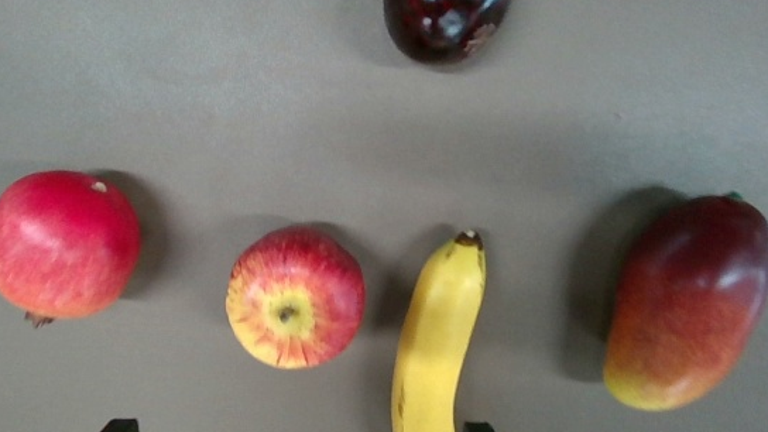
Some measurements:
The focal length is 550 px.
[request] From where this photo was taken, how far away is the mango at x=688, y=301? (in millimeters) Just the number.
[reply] 264
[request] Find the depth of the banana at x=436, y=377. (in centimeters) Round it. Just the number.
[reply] 30
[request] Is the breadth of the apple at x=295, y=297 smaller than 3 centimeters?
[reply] No
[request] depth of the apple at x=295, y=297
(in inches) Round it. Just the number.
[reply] 11
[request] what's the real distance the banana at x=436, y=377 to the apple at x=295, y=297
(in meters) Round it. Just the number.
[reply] 0.10
